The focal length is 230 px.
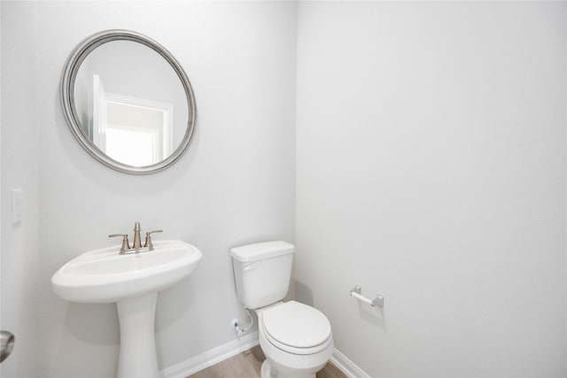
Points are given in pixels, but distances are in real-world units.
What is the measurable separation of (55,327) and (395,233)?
1.68 m

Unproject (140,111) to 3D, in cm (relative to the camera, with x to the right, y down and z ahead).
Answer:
(-77, -42, 124)

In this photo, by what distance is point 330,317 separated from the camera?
1.55 m

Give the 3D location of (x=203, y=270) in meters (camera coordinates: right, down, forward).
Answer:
(-0.50, 0.51, 1.43)

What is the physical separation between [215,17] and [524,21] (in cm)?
147

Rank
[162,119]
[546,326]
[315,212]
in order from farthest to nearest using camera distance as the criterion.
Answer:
[315,212] > [162,119] > [546,326]

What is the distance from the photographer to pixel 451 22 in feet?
3.06

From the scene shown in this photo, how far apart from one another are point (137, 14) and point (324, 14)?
1108 millimetres

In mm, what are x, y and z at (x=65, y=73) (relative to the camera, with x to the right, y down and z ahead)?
(-996, -529, 1050)

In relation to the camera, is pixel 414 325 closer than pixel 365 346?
Yes

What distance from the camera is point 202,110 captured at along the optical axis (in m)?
1.41

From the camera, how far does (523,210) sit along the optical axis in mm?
787

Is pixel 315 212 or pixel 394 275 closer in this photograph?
pixel 394 275

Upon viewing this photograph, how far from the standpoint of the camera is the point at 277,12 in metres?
1.66

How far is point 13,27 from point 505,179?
1.88 m

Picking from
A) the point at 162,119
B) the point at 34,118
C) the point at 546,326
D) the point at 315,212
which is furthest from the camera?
the point at 315,212

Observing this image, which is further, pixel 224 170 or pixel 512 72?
pixel 224 170

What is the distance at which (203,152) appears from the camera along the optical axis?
1412mm

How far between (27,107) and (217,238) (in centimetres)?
105

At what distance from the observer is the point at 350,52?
136cm

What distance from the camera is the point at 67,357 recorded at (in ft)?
3.59

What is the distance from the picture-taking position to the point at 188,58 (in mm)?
1352

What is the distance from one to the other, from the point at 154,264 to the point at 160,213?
0.28m
